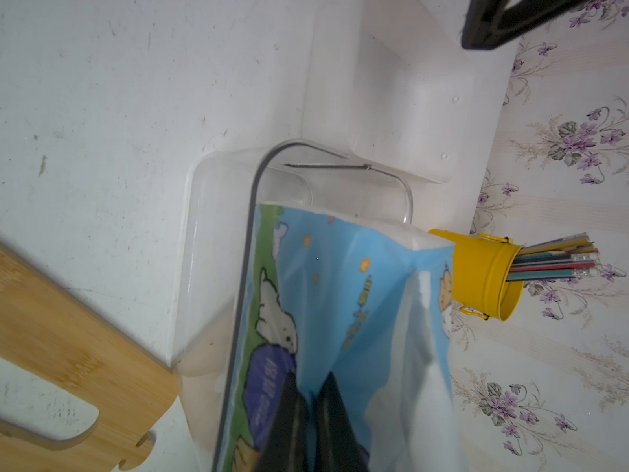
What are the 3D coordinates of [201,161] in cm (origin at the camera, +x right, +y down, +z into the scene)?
(-8.4, -5.1, 19.2)

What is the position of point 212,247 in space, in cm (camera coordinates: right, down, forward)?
(-8.2, 0.8, 20.9)

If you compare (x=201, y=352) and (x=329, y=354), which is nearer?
(x=329, y=354)

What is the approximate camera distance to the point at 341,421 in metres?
0.07

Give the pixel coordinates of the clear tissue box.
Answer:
(206, 245)

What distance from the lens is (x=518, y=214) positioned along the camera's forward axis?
51.4 cm

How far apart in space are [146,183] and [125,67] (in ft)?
0.21

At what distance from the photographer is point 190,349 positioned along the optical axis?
214mm

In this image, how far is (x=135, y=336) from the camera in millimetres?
187

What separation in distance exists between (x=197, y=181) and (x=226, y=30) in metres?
0.10

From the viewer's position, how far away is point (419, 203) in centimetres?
39.5

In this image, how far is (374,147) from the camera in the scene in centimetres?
30.5

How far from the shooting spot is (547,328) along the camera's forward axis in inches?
18.71

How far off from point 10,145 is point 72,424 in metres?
0.17

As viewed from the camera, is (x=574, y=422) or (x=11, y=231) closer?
(x=11, y=231)

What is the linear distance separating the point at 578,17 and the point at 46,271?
2.560 ft

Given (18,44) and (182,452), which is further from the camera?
(182,452)

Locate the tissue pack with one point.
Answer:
(337, 281)

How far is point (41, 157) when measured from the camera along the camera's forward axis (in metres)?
0.14
